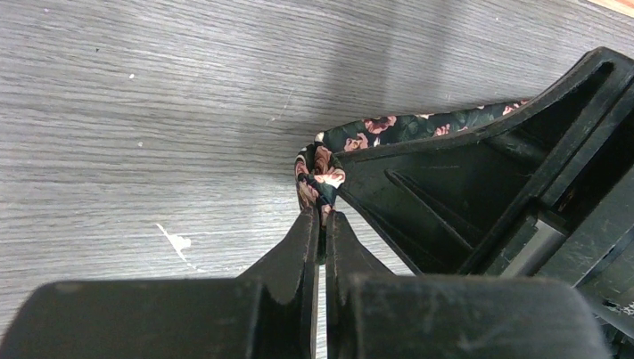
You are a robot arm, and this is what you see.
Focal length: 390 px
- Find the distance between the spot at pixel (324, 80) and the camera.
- Close to 8 inches.
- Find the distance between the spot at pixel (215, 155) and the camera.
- Close to 8 inches.
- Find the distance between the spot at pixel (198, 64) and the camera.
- Close to 7 inches.
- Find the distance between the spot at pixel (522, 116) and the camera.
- Close to 5 inches.
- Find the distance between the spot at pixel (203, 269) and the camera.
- Close to 8 inches.
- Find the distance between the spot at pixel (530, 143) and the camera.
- Close to 5 inches.
